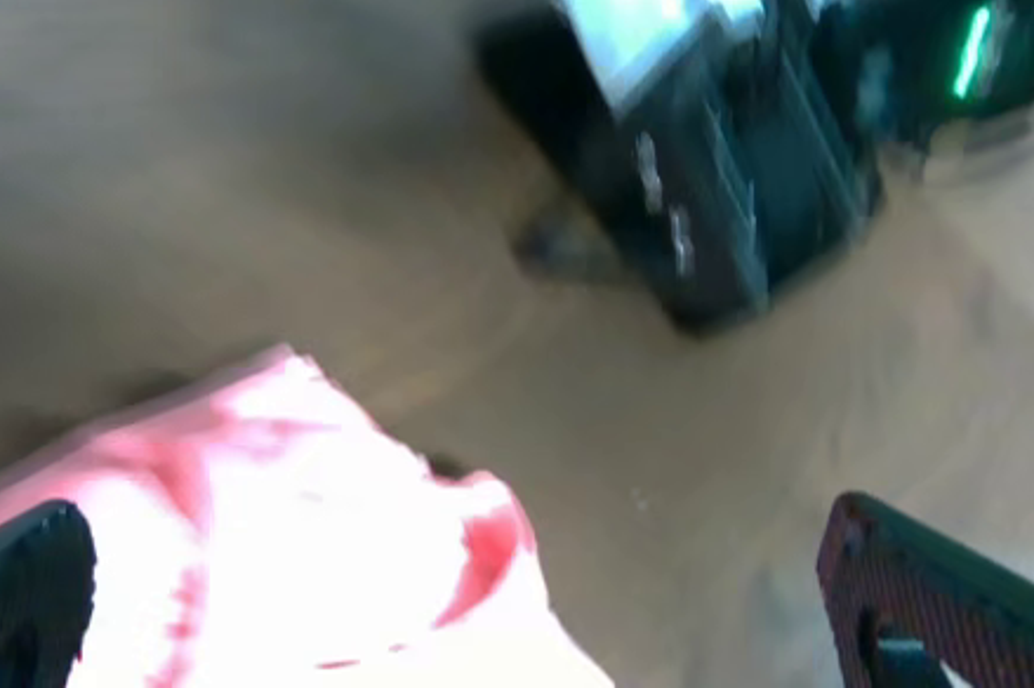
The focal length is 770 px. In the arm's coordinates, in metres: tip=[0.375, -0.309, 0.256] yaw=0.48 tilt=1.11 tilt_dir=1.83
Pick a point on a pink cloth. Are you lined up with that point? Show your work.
Pink cloth: at (307, 566)
Going straight down, the gripper lands: below the picture
Offset right in the picture ≈ 0.044 m
Offset up in the picture ≈ 0.050 m
Picture right, in the arm's axes = (cos(yaw), sin(yaw)) = (cos(0.48), sin(0.48)) = (0.887, 0.462)
Picture up, in the arm's axes = (-sin(yaw), cos(yaw)) = (-0.462, 0.887)
Move = offset right × picture right + offset up × picture up = 0.044 × (0.887, 0.462) + 0.050 × (-0.462, 0.887) = (0.016, 0.065) m
New position = tip + move = (0.375, -0.309) + (0.016, 0.065) = (0.391, -0.244) m
Length of the move = √(0.016² + 0.065²) = 0.067 m
Lined up (within 0.02 m)? 0.067 ≥ 0.02, so no
